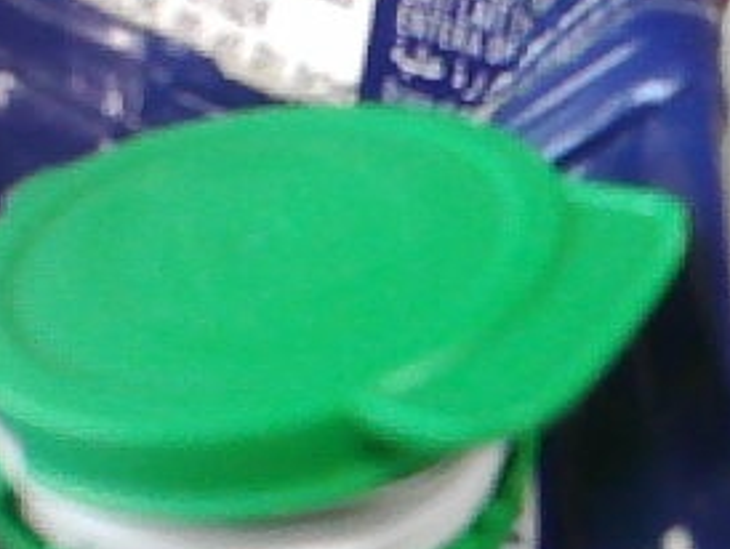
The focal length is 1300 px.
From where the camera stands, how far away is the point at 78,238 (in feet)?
0.25

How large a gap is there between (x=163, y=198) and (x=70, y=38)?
0.03 meters

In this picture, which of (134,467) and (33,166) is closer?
(134,467)

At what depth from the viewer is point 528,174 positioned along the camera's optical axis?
7.7cm

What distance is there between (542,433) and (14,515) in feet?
0.10

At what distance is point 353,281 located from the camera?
7.1 cm

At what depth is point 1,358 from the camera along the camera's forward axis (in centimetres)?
6.9

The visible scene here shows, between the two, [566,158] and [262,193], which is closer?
[262,193]

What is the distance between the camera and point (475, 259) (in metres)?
0.07

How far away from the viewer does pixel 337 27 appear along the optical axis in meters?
0.12

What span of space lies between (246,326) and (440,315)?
0.01m

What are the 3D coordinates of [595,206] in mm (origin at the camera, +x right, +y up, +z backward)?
(13, 4, -76)

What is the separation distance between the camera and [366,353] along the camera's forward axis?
0.218 feet

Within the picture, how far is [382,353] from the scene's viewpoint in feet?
0.22

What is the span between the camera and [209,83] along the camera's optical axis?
0.356 feet

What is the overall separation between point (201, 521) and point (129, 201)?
0.02 metres

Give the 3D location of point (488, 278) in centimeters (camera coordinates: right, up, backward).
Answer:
(0.7, 0.0, -7.0)

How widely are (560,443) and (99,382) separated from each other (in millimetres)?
30

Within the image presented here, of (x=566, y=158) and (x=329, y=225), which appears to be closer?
(x=329, y=225)

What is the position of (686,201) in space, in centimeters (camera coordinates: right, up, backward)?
(2.1, 0.5, -8.4)

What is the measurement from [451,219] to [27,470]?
2.7 centimetres
